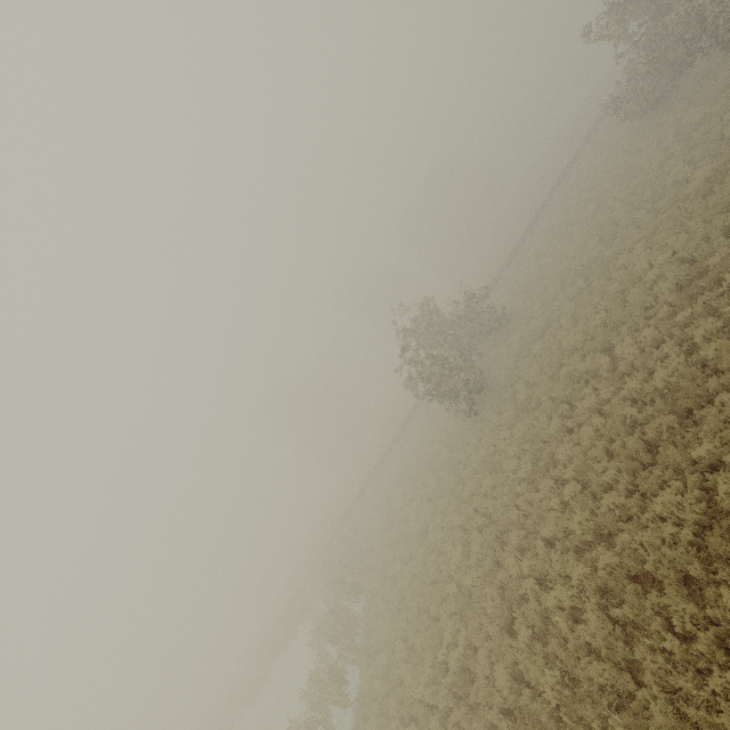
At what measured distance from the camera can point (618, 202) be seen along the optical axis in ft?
63.8

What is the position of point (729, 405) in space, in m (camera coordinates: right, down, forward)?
(7.77, 0.86, 7.79)

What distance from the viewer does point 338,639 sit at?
1753 cm

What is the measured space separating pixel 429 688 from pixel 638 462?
9.18 meters

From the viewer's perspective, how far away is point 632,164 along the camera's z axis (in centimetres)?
2142

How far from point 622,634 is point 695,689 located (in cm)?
138

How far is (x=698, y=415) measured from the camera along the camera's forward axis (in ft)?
27.6

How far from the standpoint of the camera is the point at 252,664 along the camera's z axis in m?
33.8

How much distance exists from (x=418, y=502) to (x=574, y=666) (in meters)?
13.8

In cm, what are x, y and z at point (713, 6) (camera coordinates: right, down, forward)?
(1445, -1487, 1513)

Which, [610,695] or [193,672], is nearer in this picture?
[610,695]

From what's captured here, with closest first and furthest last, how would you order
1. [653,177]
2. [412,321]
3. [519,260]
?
[653,177], [412,321], [519,260]

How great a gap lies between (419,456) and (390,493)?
161 inches

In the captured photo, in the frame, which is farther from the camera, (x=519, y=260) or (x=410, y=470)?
(x=519, y=260)

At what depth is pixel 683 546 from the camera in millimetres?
7047

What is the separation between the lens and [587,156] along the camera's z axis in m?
31.6

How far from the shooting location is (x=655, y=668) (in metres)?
6.14

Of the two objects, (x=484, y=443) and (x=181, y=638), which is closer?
(x=484, y=443)

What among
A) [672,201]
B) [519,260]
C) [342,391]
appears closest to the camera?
[672,201]

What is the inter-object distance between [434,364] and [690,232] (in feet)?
36.7
